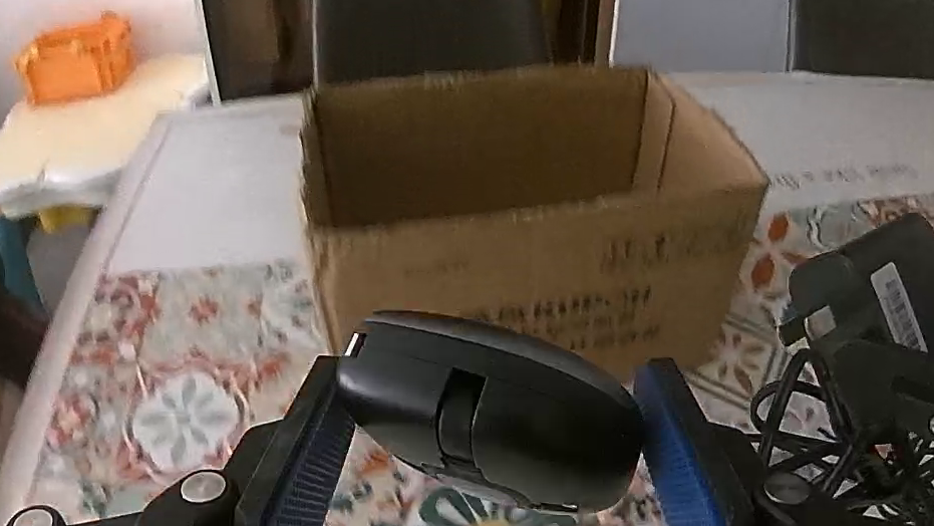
<question>Tell me how wide the black computer mouse at (x=498, y=411) is. [cm]</question>
<answer>Approx. 2.7 cm</answer>
<question>What depth does the camera see the orange crate at (x=74, y=62) at, in cm?</question>
<answer>Approx. 120.5 cm</answer>
